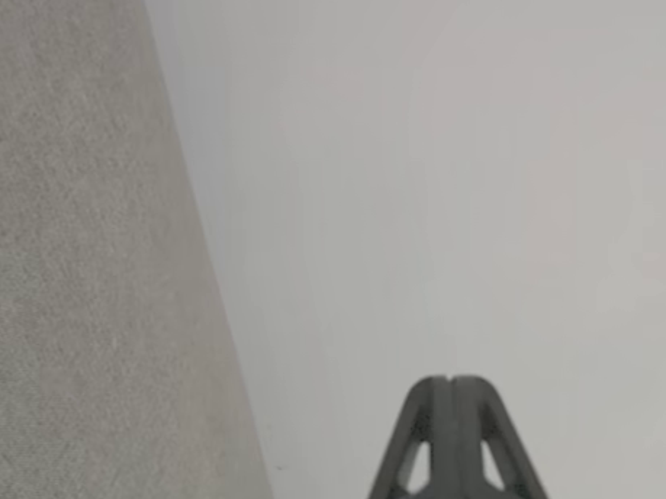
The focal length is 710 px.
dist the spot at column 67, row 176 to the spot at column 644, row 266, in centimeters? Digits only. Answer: 47.6
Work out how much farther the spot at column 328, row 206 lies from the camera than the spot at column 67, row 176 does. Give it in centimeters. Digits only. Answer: 34.2
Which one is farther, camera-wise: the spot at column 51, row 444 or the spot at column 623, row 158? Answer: spot at column 623, row 158
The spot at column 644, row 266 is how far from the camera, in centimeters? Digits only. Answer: 58.8
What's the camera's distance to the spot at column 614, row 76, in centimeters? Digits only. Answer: 51.7
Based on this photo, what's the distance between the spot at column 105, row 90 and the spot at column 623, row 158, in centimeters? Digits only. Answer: 39.3
